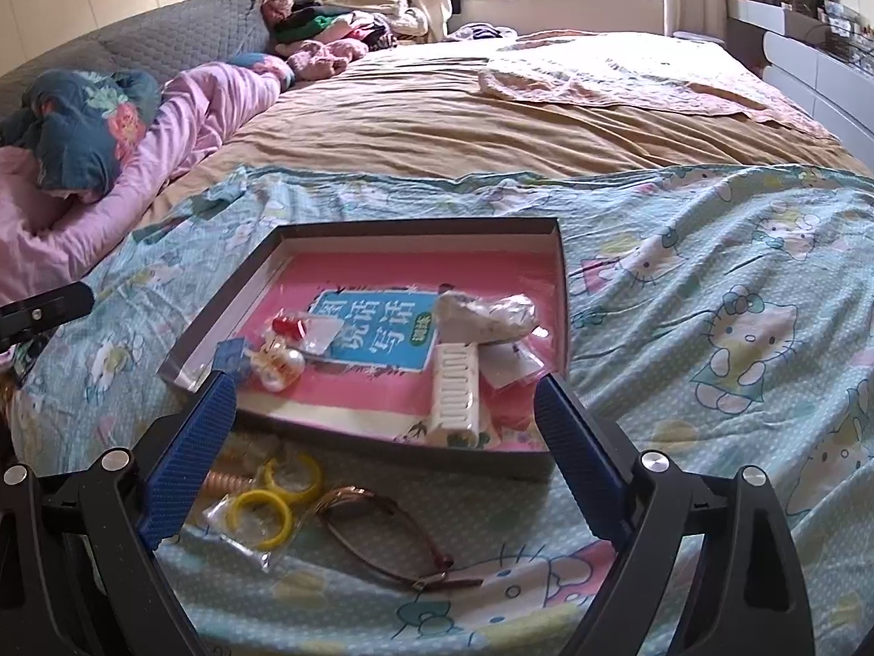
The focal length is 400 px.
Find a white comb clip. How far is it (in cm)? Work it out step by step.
Pixel: (455, 363)
Edges: (433, 392), (478, 395)
Size in pixels = √((478 - 433)² + (395 - 392)²) = 45 px
True size ≈ 2.6 cm
Depth = focal length · true size / size in pixels = 400 · 2.6 / 45 = 23.1 cm
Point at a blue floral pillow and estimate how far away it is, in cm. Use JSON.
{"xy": [81, 123], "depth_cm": 51.7}
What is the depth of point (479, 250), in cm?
37.8
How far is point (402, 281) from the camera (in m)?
0.37
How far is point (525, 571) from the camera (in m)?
0.15
